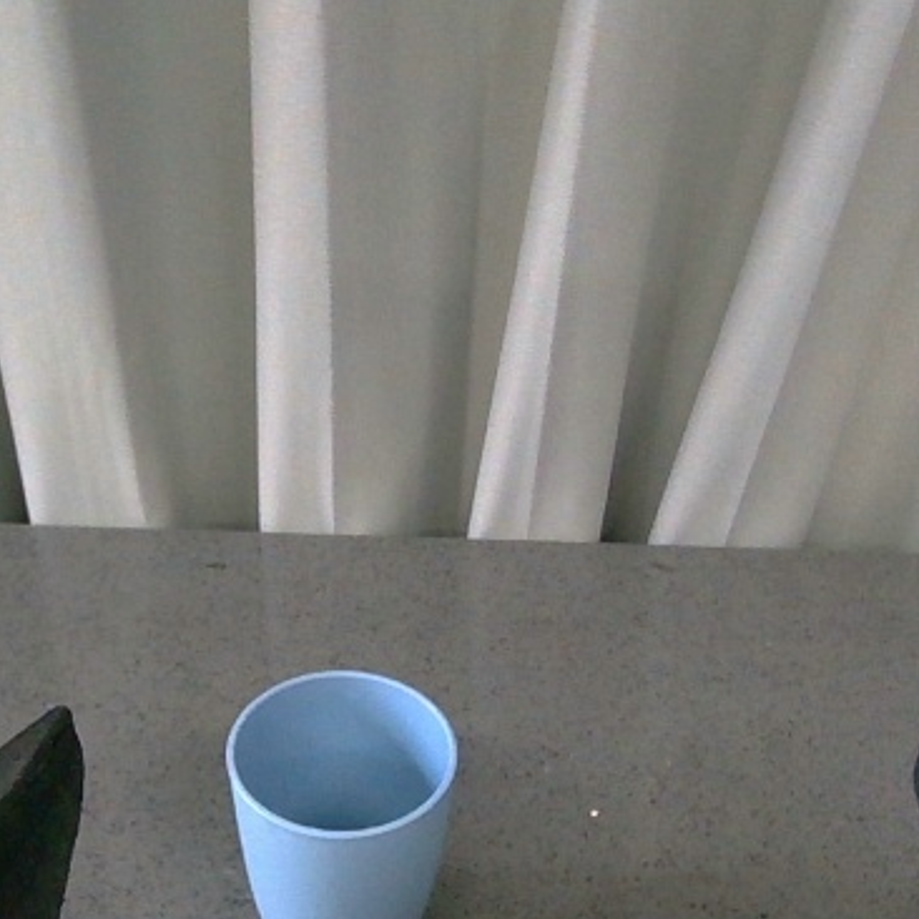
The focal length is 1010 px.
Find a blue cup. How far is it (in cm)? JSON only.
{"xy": [342, 757], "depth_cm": 39.2}
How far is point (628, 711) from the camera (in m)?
0.514
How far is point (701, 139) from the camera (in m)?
0.529
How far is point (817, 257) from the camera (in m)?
0.531
